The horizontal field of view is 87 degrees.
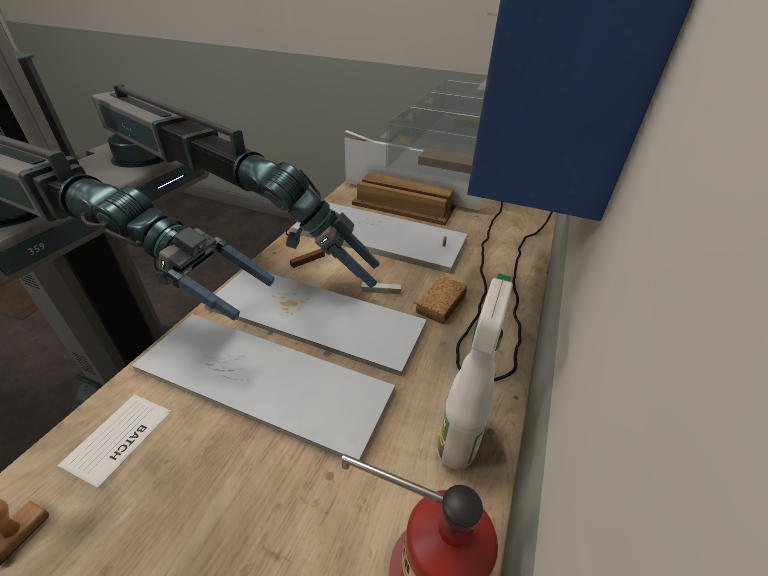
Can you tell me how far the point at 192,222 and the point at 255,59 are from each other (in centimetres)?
115.9

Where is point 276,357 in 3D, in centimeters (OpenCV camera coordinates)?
(-18.6, 12.0, 69.6)

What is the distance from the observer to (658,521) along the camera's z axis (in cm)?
16.9

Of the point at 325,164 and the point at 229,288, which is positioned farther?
the point at 325,164

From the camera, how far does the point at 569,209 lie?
0.477m

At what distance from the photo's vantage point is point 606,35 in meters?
0.373

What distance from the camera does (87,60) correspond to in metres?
2.775

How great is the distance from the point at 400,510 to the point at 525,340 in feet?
1.292

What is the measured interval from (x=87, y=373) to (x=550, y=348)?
59.86 inches

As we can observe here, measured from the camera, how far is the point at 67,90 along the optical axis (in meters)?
3.017

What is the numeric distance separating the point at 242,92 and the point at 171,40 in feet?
1.710

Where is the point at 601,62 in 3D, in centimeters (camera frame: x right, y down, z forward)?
(20.8, -21.6, 38.6)

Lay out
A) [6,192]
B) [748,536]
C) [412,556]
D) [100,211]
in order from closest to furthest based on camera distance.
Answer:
[748,536] → [412,556] → [100,211] → [6,192]

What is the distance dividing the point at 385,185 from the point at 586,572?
40.33 inches

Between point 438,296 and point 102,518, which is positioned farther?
point 438,296

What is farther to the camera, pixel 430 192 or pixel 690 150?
pixel 430 192

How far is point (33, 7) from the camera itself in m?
2.689

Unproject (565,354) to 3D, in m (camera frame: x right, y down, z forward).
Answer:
(0.212, 0.078, 0.470)

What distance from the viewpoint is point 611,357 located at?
0.965ft

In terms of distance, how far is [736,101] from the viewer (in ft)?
0.678

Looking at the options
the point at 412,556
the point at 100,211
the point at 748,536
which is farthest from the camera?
the point at 100,211

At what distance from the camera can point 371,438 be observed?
594mm

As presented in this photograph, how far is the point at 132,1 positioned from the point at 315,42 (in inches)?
48.45
